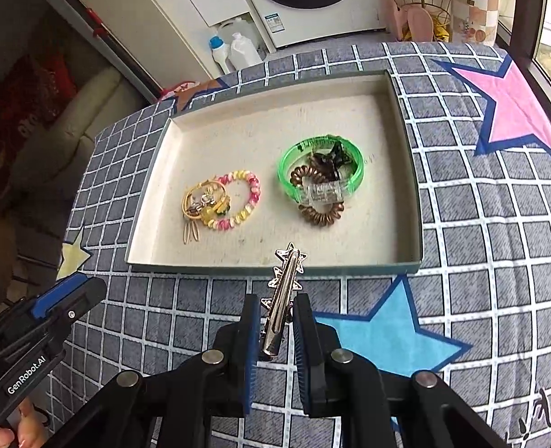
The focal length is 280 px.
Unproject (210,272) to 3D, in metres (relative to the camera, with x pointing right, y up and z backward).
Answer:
(-0.060, -0.044, -0.250)

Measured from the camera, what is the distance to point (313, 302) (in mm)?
224

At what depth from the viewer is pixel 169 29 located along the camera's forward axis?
85.2cm

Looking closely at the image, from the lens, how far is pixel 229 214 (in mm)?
282

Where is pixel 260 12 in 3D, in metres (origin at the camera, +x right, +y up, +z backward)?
(-0.069, 1.008, -1.048)

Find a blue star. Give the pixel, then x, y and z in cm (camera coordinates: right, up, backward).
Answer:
[391, 332], at (9.0, -8.3, -19.1)

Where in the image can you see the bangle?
[284, 170]

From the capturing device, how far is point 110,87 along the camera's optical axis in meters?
1.012

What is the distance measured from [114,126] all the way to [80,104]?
70.8 cm

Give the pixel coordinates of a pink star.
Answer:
(513,114)

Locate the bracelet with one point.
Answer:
(243, 200)

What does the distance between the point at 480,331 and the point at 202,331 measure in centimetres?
24.7

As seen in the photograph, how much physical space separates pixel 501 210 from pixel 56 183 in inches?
64.12

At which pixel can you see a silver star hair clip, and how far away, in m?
(284, 287), 0.125 m

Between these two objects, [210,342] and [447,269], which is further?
[210,342]

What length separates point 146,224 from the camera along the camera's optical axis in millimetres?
306

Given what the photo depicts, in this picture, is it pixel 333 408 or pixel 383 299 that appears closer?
pixel 333 408

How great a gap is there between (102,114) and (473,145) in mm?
1300

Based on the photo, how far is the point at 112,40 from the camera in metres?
0.783

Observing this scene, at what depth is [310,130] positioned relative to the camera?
11.33 inches

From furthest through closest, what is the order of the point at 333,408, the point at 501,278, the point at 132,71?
the point at 132,71
the point at 501,278
the point at 333,408

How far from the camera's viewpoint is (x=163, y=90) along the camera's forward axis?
1.075 m
